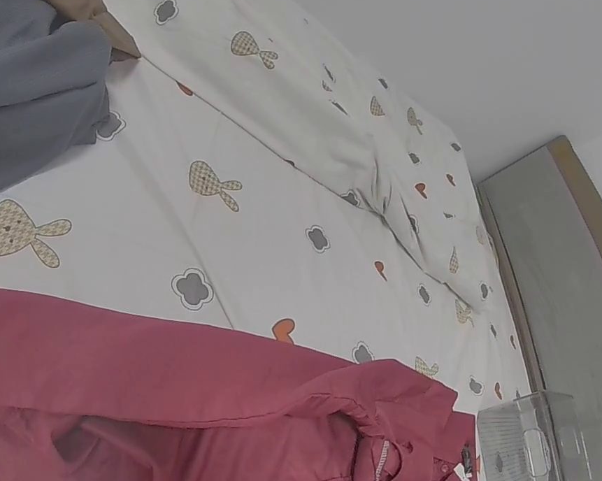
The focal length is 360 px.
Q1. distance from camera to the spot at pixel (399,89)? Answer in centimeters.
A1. 106.4

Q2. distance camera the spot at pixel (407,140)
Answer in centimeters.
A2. 96.5

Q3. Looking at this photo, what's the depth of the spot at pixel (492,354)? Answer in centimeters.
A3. 80.5

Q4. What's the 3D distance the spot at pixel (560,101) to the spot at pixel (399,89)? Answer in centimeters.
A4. 61.1

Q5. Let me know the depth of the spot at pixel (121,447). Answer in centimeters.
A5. 24.4

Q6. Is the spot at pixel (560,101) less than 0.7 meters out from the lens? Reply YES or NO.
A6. NO

